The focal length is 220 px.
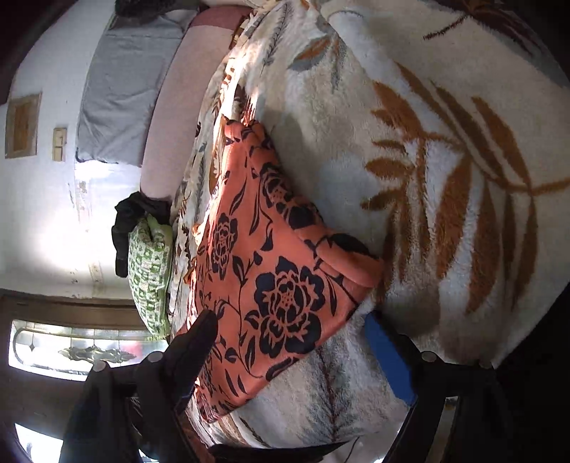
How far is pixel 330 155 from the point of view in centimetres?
13.3

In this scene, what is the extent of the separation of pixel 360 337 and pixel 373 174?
90mm

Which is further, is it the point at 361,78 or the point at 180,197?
the point at 180,197

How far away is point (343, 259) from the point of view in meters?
0.101

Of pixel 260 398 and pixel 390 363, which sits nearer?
pixel 390 363

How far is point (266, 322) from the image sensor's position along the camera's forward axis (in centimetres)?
15.5

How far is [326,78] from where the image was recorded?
134mm

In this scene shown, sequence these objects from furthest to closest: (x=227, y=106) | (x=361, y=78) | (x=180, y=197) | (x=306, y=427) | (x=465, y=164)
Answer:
(x=180, y=197) > (x=227, y=106) > (x=306, y=427) > (x=361, y=78) > (x=465, y=164)

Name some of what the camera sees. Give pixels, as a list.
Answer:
- white wall (59, 144)

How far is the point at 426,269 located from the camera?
0.277 ft

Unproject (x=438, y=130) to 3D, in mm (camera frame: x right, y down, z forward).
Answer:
(58, -47, 60)

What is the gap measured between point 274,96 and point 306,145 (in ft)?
0.377

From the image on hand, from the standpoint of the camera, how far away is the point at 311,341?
12.1 cm

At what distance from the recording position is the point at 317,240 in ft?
0.362

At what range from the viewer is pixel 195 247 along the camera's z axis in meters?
0.475

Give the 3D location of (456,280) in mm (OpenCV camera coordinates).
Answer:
(66, 12, 67)

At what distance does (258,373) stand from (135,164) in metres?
0.864

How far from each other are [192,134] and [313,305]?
0.648 m
